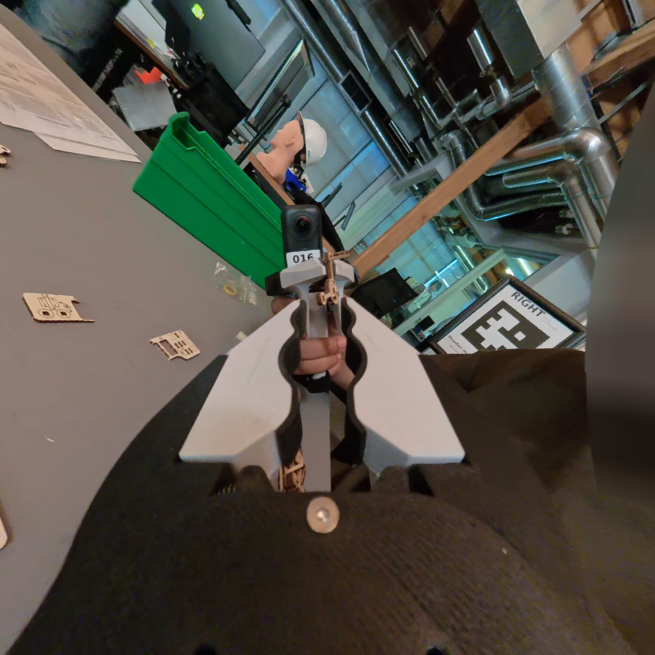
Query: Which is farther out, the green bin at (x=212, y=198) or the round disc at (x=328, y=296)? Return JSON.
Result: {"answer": "green bin"}
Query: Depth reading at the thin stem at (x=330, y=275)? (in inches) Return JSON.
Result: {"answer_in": 6.7}
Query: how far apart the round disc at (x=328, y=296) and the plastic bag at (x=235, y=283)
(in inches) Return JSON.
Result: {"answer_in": 10.9}
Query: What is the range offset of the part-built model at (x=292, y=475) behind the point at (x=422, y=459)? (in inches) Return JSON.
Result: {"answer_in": 5.6}
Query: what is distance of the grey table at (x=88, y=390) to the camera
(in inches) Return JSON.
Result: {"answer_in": 6.5}
